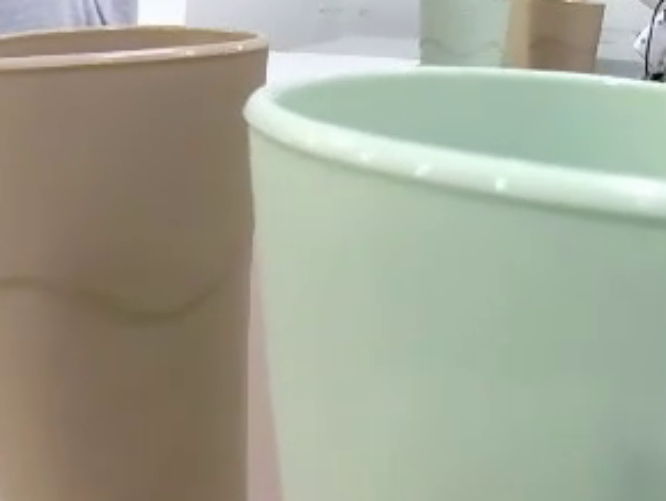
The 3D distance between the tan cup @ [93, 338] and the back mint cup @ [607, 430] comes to 5 in.
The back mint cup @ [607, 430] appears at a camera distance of 2 in.
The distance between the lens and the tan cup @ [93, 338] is 7 in.
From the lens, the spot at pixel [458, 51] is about 29 in away.
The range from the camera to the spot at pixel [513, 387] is 2 in.
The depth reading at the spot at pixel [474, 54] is 29 in.
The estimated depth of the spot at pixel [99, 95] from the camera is 6 in.
